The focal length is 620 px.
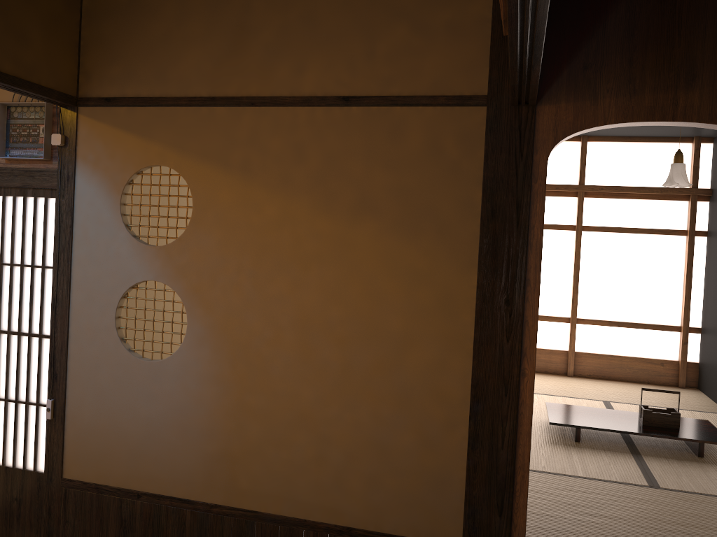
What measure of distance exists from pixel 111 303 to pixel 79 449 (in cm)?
82

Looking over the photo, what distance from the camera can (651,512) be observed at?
3.31 metres

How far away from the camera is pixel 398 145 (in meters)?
2.89

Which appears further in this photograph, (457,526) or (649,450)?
(649,450)

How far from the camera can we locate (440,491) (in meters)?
2.85

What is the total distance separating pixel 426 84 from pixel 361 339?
1227mm

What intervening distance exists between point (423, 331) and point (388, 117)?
1.01 meters

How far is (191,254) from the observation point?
3156 mm

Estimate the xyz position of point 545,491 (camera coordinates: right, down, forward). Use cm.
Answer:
(106, 137, 352)

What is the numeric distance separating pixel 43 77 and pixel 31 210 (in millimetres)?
2413

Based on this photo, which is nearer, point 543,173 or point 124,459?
point 543,173

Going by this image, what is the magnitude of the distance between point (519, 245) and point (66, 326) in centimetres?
239

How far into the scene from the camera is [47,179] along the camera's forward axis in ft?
11.0

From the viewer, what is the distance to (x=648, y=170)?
415 inches

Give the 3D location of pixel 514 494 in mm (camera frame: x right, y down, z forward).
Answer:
(695, 1091, 2770)

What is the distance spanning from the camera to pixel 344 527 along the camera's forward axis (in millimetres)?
2957

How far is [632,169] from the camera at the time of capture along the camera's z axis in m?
10.6

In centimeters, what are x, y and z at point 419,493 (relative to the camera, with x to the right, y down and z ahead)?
(28, 113, 288)

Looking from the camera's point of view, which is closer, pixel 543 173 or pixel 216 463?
pixel 543 173

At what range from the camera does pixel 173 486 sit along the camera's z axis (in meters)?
3.19

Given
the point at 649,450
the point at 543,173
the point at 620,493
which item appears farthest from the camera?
the point at 649,450

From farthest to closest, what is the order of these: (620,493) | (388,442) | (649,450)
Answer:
1. (649,450)
2. (620,493)
3. (388,442)

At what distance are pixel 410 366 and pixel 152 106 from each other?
1.85m
